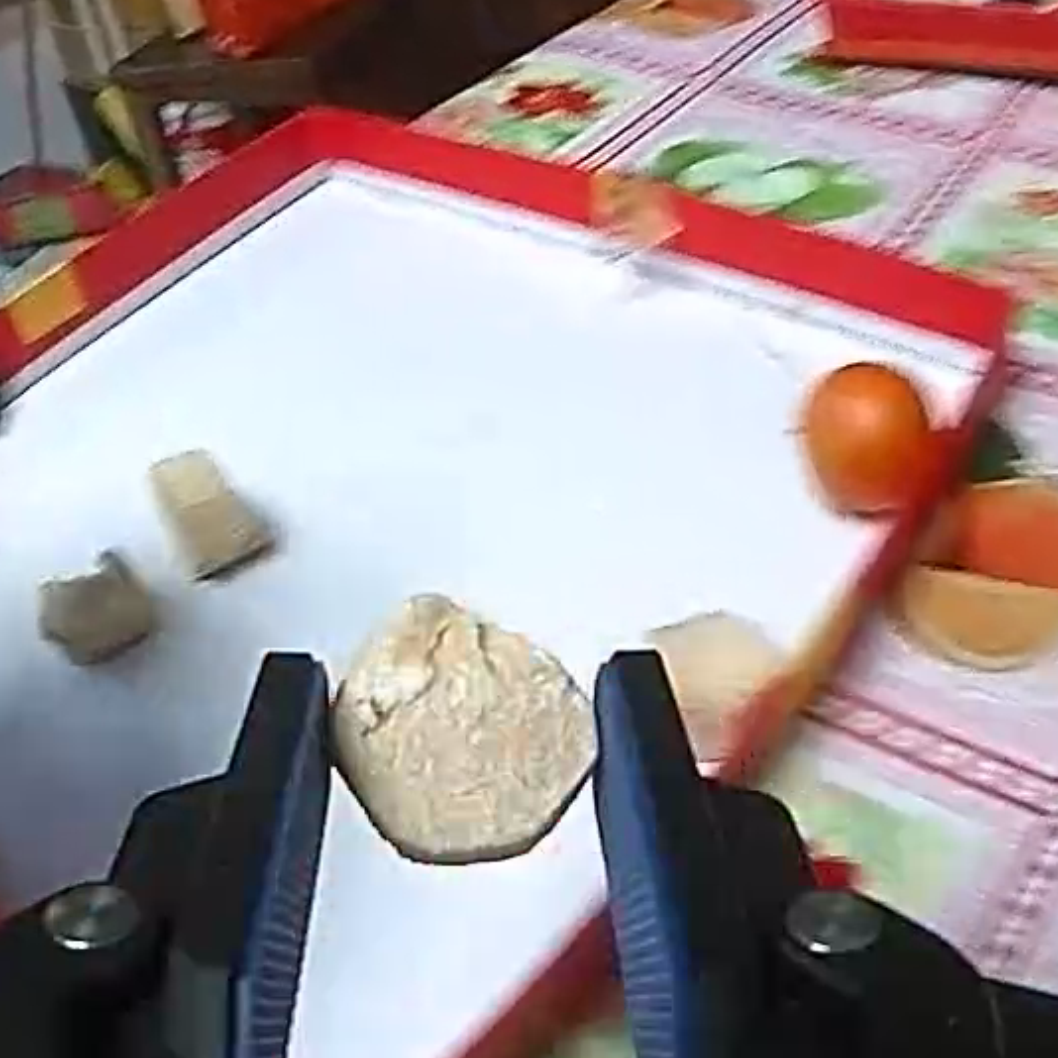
Width-wise, the pale cut chunk located at 460,728 comes in at 3 cm.
Measured from the camera, the pale cut chunk located at 460,728 is 12 cm away.
The distance from the camera to the orange located at 866,432 is 26 cm.
